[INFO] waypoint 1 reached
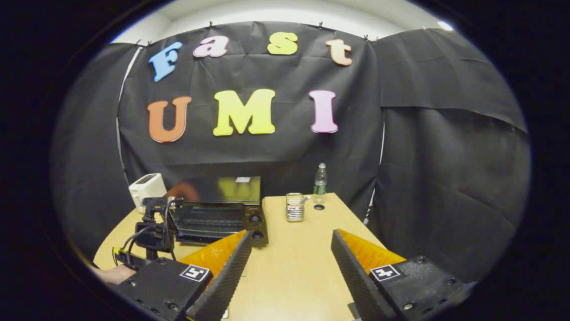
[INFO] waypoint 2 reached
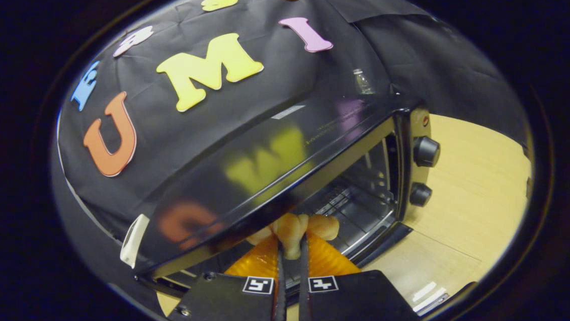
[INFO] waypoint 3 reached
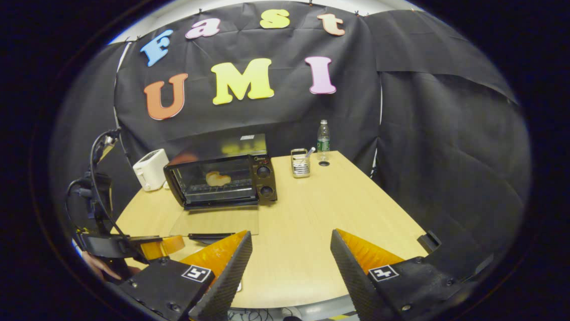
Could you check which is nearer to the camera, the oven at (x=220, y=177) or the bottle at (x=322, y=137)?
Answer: The oven
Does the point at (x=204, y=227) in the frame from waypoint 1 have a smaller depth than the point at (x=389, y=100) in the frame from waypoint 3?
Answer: Yes
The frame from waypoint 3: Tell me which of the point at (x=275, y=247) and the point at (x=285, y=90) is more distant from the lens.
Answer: The point at (x=285, y=90)
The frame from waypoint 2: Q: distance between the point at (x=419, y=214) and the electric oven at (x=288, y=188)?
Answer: 250 mm
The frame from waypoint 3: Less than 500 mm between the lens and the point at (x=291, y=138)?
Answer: No
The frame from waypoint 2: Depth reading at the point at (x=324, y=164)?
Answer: 87 mm
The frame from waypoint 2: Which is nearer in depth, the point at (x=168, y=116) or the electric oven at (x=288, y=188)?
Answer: The electric oven at (x=288, y=188)
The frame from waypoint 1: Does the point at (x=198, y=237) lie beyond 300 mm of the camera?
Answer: Yes
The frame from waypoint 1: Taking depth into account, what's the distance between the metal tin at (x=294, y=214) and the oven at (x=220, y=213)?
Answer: 296 mm
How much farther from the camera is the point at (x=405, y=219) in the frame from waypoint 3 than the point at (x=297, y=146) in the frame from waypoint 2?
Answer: 238 mm
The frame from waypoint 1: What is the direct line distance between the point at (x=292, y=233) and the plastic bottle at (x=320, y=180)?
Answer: 326 mm
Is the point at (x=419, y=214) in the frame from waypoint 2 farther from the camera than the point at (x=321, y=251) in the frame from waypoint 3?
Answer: No
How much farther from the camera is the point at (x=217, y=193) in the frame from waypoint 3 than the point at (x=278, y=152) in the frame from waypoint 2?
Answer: 364 mm
